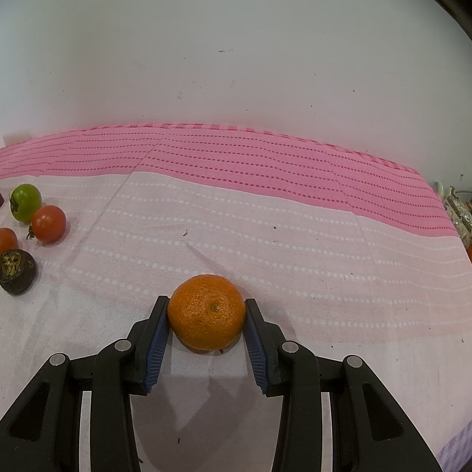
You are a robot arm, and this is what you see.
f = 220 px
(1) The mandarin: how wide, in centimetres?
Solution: About 3.8 cm.
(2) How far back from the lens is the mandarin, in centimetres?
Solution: About 10.0 cm.
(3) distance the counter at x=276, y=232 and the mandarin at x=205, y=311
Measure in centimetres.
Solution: About 10.1 cm.
